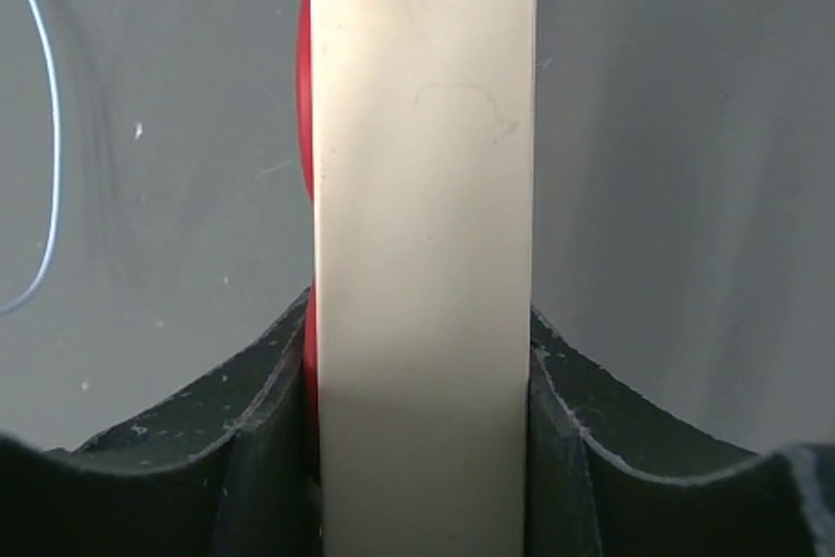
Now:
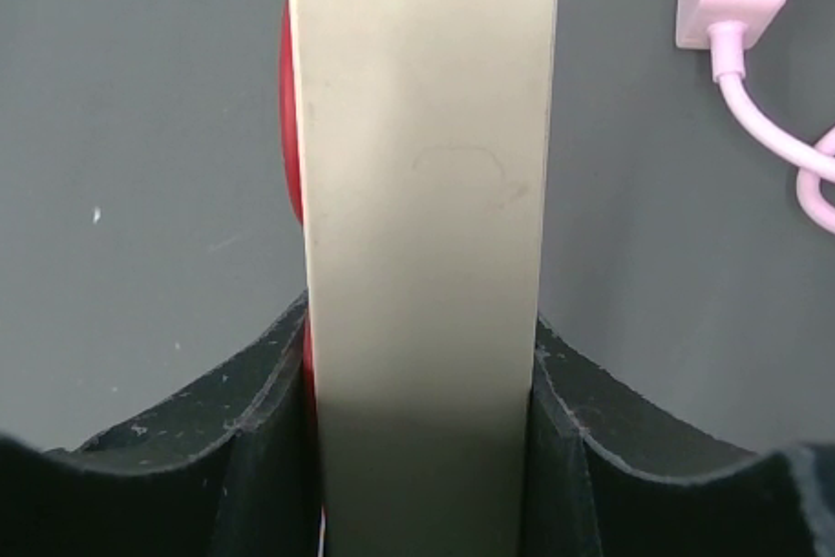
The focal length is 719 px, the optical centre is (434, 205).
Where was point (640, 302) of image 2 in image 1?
[777, 257]
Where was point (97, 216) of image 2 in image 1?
[140, 132]
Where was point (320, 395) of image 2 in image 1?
on the gripper
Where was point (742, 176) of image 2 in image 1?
out of view
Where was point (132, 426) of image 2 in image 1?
on the gripper
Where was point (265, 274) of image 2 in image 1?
hidden
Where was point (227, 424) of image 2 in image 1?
on the gripper
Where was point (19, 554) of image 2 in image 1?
on the gripper
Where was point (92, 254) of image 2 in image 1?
[136, 176]
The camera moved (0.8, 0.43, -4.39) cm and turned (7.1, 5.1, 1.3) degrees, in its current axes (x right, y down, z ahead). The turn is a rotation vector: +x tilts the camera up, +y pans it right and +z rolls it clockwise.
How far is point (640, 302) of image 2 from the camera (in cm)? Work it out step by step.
Same point in image 1: (777, 257)
Lens distortion: small
Corrected for the turn = (777, 257) rotated by (-7.1, -5.1, -1.3) degrees = (708, 337)
Parallax in x = 708 - 640 = 68 px
Pixels from centre = 708 - 434 = 274 px
Depth = (focal length × move right - pixels from centre × move ahead) / parallax = (719 × 0.8 - 274 × (-4.39)) / 68 = (575.2 - (-1202.86)) / 68 = 1778.06 / 68 = 26.1 cm
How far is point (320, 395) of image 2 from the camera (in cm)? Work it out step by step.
Same point in image 1: it moves with the camera, so can't triangulate
Depth ≈ 9.3 cm
